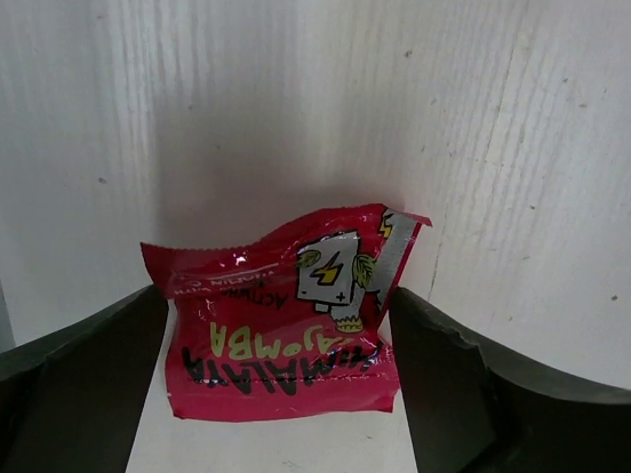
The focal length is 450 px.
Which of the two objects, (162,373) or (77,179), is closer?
(77,179)

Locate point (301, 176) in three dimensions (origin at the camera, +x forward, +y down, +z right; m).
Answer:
(0.145, -0.019, -0.005)

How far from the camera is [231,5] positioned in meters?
0.124

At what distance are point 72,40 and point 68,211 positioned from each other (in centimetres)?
5.3

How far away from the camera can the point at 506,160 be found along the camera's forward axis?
0.147m

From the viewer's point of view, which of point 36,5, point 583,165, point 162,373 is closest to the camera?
point 36,5

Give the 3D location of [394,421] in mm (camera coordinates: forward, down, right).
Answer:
(190, 79, 34)

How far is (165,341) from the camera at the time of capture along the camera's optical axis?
0.544 ft

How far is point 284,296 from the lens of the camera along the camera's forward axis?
0.473ft

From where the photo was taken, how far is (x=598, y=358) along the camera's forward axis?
183mm

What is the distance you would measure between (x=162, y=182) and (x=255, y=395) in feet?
0.278

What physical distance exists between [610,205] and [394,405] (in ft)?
0.360

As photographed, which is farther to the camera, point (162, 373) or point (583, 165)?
point (162, 373)

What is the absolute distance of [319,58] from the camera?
0.131 meters

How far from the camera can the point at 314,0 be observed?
0.125 meters

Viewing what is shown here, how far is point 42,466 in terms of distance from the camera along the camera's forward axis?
7.4 centimetres

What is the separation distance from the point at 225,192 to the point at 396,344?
0.072 m

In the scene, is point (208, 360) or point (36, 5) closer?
point (36, 5)

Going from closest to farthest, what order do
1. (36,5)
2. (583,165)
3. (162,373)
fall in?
1. (36,5)
2. (583,165)
3. (162,373)

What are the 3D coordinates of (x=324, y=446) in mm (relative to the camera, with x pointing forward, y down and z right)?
(193, 92, 4)

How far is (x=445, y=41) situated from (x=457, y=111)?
0.021 m

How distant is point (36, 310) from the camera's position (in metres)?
0.157

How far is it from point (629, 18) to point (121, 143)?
154 mm
